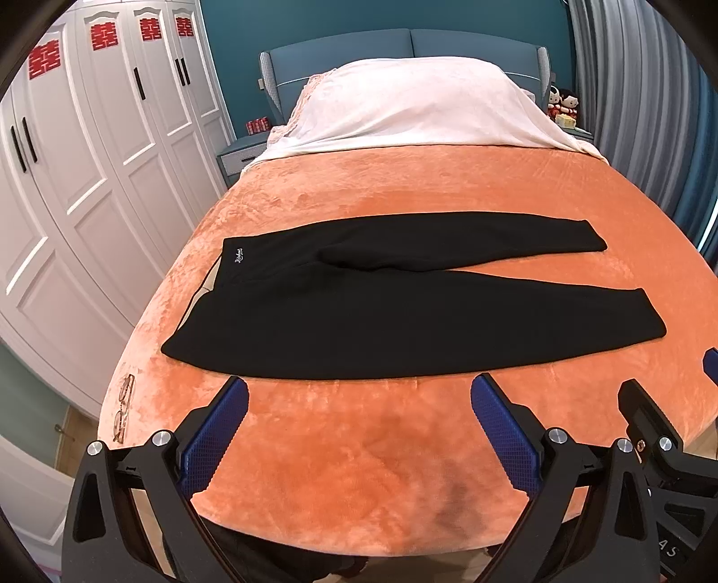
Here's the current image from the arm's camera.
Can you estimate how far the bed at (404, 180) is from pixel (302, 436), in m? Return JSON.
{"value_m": 0.699}
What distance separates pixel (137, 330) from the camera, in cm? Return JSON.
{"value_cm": 46.5}
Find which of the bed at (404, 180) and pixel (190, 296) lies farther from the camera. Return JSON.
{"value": "bed at (404, 180)"}
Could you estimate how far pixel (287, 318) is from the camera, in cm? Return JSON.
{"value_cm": 42.7}
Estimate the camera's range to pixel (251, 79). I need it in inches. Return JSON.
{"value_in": 54.9}
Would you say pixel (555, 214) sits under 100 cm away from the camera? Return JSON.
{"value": true}
